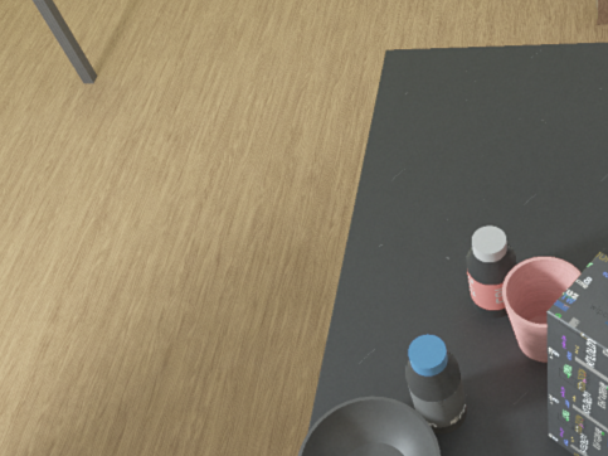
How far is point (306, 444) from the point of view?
693 millimetres

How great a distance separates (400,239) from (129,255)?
4.133 ft

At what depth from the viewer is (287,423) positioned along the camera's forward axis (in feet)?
5.307

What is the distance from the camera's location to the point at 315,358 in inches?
66.58

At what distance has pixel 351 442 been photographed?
71.3 centimetres

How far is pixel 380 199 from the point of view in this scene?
88.2cm

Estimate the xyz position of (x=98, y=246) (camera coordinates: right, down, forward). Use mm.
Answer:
(-497, 45, 2031)

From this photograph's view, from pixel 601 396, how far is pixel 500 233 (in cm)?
19.3

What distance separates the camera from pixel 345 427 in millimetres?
712

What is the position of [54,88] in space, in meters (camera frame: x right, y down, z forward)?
(-0.727, -0.408, 2.455)

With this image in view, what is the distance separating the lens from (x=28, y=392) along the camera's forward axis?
181.9cm

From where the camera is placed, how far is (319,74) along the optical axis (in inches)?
87.46
